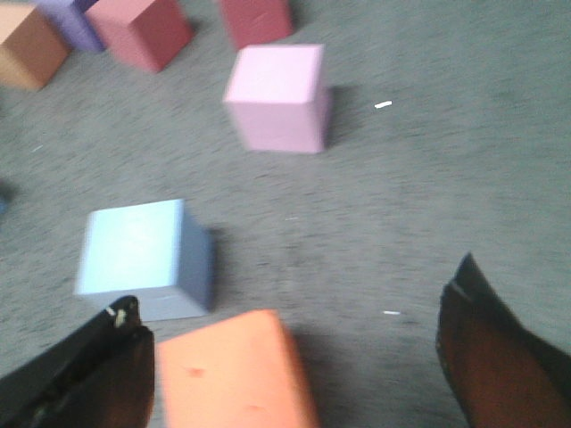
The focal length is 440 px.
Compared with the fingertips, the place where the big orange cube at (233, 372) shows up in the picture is lower.
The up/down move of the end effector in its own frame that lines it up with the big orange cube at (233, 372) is 0.09m down.
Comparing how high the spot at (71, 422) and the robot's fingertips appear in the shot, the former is lower.
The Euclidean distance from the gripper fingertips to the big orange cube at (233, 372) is 0.12m.
